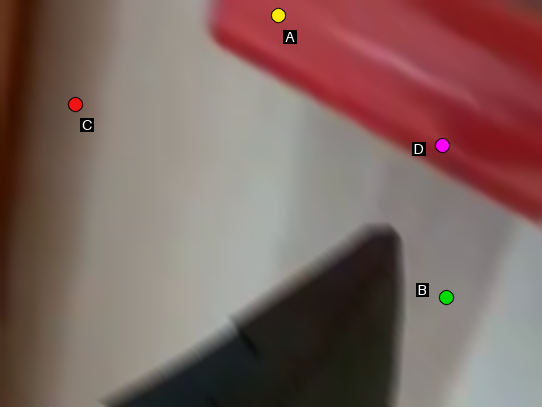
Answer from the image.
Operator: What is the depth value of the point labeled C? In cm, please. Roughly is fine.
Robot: Around 17 centimetres.
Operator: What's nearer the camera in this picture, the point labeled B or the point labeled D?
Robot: The point labeled D.
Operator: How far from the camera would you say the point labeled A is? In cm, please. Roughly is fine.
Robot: Around 11 centimetres.
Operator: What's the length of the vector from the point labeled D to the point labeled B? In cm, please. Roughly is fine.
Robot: Around 5 centimetres.
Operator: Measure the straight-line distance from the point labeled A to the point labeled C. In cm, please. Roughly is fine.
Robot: Around 7 centimetres.
